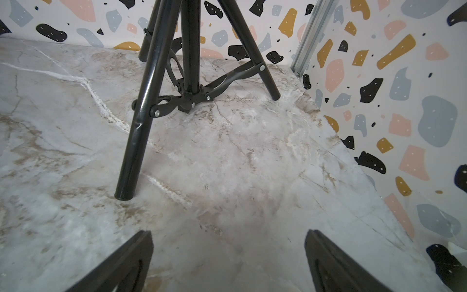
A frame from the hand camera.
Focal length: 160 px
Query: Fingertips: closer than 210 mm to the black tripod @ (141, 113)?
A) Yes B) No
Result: A)
